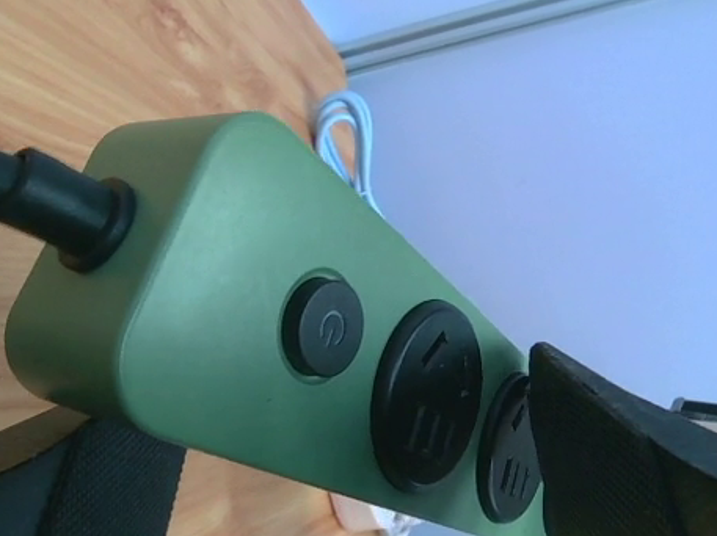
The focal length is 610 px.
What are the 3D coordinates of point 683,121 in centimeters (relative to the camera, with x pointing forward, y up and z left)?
(64.5, 15.6, -34.5)

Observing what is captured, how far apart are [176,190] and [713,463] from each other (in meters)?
0.077

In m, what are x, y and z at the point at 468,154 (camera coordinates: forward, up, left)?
(0.702, 0.130, -0.126)

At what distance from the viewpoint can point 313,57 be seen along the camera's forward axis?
586mm

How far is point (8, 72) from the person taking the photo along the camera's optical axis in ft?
0.706

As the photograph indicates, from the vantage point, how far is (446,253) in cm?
69.9

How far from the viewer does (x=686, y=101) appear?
2.121 ft

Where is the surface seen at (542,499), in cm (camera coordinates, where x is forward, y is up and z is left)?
(16.2, -6.2, -4.9)

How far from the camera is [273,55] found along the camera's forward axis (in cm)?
48.2

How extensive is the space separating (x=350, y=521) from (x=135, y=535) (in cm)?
36.2

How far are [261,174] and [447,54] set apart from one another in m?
0.690

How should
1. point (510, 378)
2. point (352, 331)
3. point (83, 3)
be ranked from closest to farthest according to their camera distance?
point (352, 331) < point (510, 378) < point (83, 3)

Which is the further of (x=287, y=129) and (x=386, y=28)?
(x=386, y=28)

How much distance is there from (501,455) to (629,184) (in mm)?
596

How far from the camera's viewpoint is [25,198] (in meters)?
0.066

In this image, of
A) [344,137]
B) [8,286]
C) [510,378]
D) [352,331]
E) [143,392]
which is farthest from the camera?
[344,137]

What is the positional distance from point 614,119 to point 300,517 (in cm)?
53.0

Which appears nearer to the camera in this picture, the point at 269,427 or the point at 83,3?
the point at 269,427

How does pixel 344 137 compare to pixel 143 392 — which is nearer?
pixel 143 392

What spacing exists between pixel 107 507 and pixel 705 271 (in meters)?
0.665

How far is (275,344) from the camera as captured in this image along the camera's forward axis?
0.275ft

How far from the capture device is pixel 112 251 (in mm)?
73

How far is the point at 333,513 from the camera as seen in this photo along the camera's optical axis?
1.431 feet
